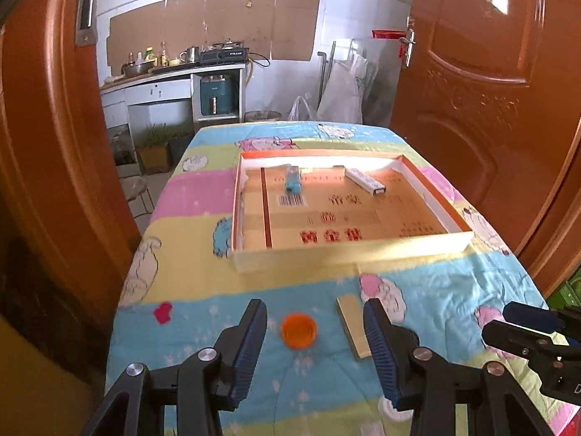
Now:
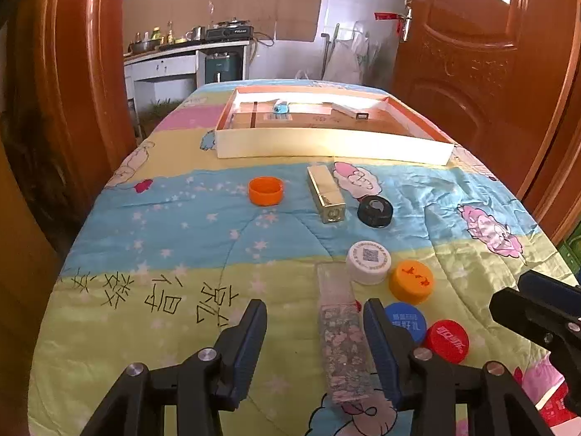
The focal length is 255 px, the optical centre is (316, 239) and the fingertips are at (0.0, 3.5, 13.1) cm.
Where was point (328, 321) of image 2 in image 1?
out of view
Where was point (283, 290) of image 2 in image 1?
out of view
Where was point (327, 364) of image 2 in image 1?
out of view
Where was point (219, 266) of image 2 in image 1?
[270, 421]
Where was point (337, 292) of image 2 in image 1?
out of view
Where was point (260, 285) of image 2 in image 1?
out of view
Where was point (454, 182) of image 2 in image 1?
[471, 274]
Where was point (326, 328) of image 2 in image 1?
out of view
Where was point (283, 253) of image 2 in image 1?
[324, 403]
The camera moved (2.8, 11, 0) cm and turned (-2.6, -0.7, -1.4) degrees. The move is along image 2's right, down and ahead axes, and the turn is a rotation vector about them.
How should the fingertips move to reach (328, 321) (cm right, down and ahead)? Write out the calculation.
In image 1: out of view, so can't triangulate
Estimated depth ≈ 12.6 cm
Right of the camera = (x − centre x) × depth / focal length = (328 − 316) × 12.6 / 255 = 0.6 cm
Down from the camera = (y − centre y) × depth / focal length = (321 − 239) × 12.6 / 255 = 4.1 cm
Offset = (right, down, depth) − fingertips = (0.6, 4.1, 12.6) − (0.0, 3.5, 13.1) = (0.6, 0.6, -0.5) cm
Would the fingertips close on that exact spot? yes
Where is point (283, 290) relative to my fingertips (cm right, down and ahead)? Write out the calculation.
In image 1: out of view, so can't triangulate
Estimated depth ≈ 15.3 cm
Right of the camera = (x − centre x) × depth / focal length = (283 − 316) × 15.3 / 255 = -2.0 cm
Down from the camera = (y − centre y) × depth / focal length = (290 − 239) × 15.3 / 255 = 3.1 cm
Offset = (right, down, depth) − fingertips = (-2.0, 3.1, 15.3) − (0.0, 3.5, 13.1) = (-2.0, -0.4, 2.2) cm
Would the fingertips close on that exact spot? no
